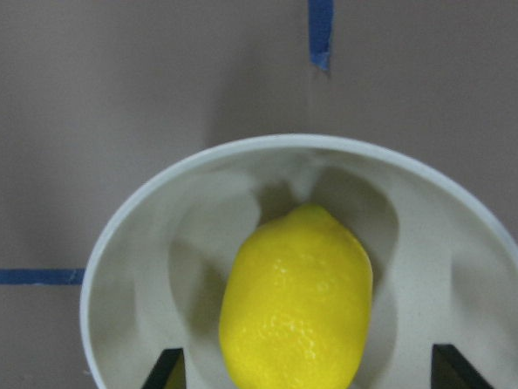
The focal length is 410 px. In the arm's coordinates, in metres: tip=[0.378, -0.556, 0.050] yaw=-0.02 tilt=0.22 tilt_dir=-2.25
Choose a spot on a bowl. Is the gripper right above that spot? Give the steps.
Bowl: pixel (454, 283)
Where the gripper would land: (305, 355)
Error right in the picture ~ 0.060 m
Error up in the picture ~ 0.023 m
Picture right, in the arm's axes = (cos(yaw), sin(yaw)) = (cos(-0.02), sin(-0.02)) = (1.000, -0.020)
Picture up, in the arm's axes = (-sin(yaw), cos(yaw)) = (0.020, 1.000)
Move = error right * picture right + error up * picture up = 0.060 * (1.000, -0.020) + 0.023 * (0.020, 1.000) = (0.060, 0.022) m
Goal = tip + move = (0.378, -0.556) + (0.060, 0.022) = (0.438, -0.534) m
Length of the move = sqrt(0.060**2 + 0.022**2) = 0.064 m
Lined up (within 0.02 m)? 0.064 >= 0.02, so no
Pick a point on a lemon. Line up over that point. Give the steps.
Lemon: pixel (296, 305)
Where the gripper would land: (305, 355)
Error right in the picture ~ -0.003 m
Error up in the picture ~ 0.028 m
Picture right, in the arm's axes = (cos(yaw), sin(yaw)) = (cos(-0.02), sin(-0.02)) = (1.000, -0.020)
Picture up, in the arm's axes = (-sin(yaw), cos(yaw)) = (0.020, 1.000)
Move = error right * picture right + error up * picture up = -0.003 * (1.000, -0.020) + 0.028 * (0.020, 1.000) = (-0.002, 0.028) m
Goal = tip + move = (0.378, -0.556) + (-0.002, 0.028) = (0.376, -0.528) m
Length of the move = sqrt((-0.002)**2 + 0.028**2) = 0.028 m
Lined up already (within 0.02 m)? 0.028 >= 0.02, so no
